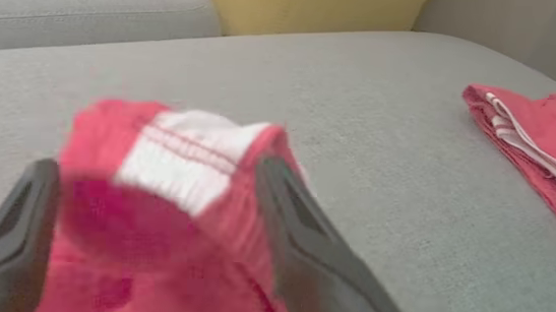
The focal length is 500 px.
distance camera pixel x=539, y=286 0.33 meters.
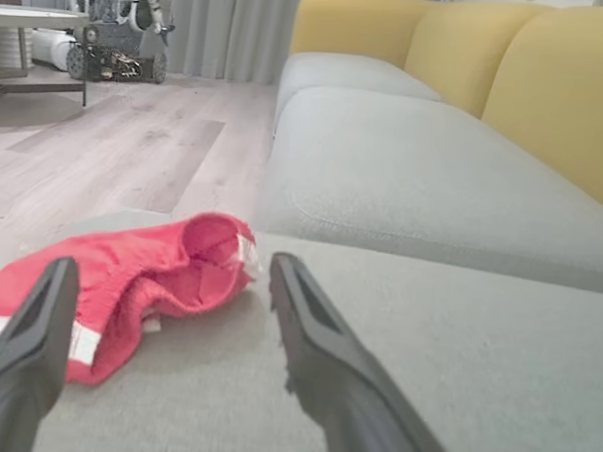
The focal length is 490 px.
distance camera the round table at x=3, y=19 1.68 meters.
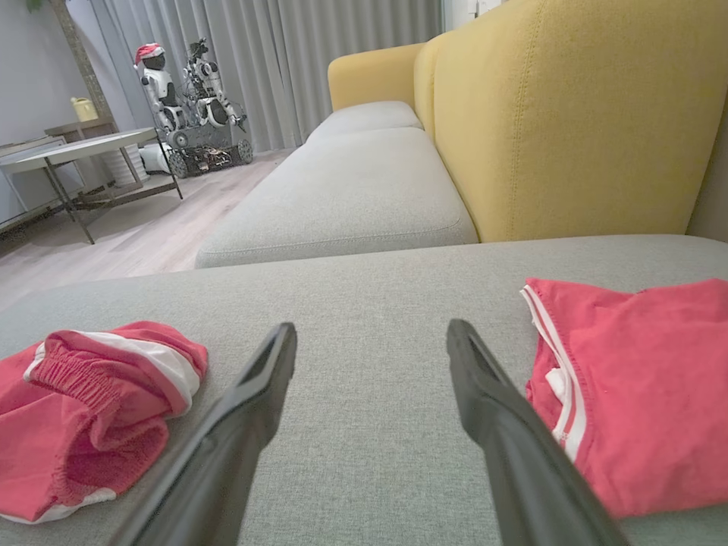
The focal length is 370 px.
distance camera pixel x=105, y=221 2.36 meters.
